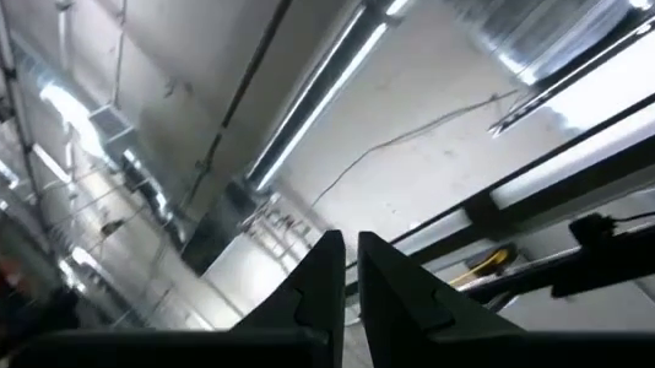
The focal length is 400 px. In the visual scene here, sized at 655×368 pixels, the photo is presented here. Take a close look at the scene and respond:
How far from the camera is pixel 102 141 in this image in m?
3.784

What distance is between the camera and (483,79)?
1.863 m

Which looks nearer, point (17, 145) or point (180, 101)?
point (180, 101)

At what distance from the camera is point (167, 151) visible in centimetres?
374.6

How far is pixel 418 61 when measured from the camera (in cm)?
198.1

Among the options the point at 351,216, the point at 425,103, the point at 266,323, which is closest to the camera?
the point at 266,323

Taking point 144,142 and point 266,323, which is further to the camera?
point 144,142

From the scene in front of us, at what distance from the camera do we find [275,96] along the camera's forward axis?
270.7 centimetres

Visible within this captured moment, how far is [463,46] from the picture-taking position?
1.833 m

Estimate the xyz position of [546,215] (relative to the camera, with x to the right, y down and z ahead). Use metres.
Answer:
(0.660, 0.094, 1.213)

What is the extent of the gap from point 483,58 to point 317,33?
958 mm

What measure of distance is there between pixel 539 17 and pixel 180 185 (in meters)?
3.432

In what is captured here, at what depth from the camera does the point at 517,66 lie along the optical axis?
4.658 feet

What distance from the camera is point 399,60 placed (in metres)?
2.032

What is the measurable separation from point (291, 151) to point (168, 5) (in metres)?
1.429

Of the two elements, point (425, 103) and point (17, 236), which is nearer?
point (425, 103)

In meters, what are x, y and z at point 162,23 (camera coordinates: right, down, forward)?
(-1.240, -1.202, 2.915)

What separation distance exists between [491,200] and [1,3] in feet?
15.237

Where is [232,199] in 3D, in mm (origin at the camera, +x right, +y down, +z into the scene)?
(-727, 116, 3015)

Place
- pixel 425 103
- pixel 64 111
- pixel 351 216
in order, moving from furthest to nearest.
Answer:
pixel 64 111 → pixel 351 216 → pixel 425 103

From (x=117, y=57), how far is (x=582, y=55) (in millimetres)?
3460

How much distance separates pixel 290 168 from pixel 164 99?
53.34 inches

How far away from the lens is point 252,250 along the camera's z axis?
11.621 feet
